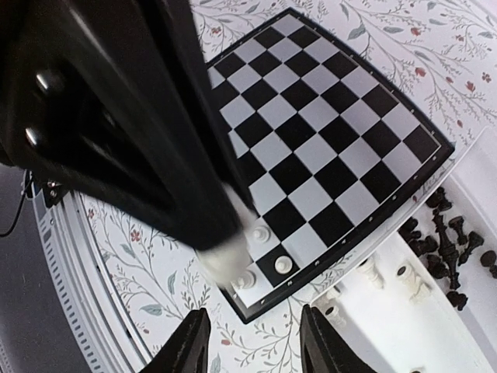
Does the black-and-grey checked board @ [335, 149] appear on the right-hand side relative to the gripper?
Yes
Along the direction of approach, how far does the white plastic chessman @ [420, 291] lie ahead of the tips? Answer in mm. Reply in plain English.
Close to 79 mm.
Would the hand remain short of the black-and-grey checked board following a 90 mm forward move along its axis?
Yes
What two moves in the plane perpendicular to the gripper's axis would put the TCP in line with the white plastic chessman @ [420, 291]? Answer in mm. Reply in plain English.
Move the gripper 164 mm right and 93 mm down.
